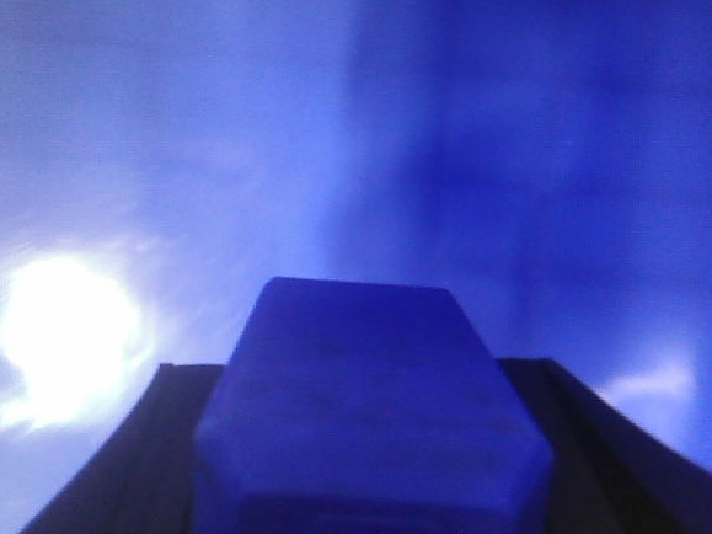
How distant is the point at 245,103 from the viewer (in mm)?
182

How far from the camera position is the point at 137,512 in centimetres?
7.4

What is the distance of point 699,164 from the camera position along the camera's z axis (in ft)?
0.64

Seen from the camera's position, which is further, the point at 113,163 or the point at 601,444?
the point at 113,163

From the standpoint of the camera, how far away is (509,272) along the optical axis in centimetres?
19.7

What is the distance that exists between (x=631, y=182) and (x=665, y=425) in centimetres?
8.1

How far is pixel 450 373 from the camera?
0.288ft

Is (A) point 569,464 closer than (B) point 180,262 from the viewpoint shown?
Yes

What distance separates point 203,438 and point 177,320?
124 mm

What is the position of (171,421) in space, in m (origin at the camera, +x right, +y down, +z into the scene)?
(-0.027, 0.023, 0.091)

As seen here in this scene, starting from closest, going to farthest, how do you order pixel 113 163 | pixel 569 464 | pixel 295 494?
1. pixel 295 494
2. pixel 569 464
3. pixel 113 163

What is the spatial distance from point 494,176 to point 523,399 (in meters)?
0.11

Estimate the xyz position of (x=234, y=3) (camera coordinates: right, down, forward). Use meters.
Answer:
(-0.036, -0.079, 0.178)

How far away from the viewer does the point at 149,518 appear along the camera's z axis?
0.07 meters

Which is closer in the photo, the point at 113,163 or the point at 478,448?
the point at 478,448

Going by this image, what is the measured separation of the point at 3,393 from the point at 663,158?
0.22 meters

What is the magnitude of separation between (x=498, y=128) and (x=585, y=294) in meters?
0.06

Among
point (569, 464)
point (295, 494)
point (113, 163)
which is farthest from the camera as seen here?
point (113, 163)

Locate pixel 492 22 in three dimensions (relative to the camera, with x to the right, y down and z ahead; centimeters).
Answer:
(4.3, -7.6, 18.5)

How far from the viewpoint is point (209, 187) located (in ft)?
0.60

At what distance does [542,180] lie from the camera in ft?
0.64

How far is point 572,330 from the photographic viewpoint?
20.1 centimetres

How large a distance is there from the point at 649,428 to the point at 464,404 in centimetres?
15.5
